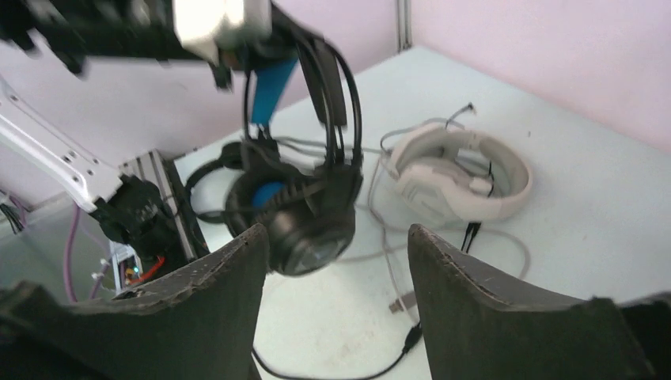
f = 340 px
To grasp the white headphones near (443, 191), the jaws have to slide right.
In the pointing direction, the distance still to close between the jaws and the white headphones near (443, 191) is 22 centimeters.
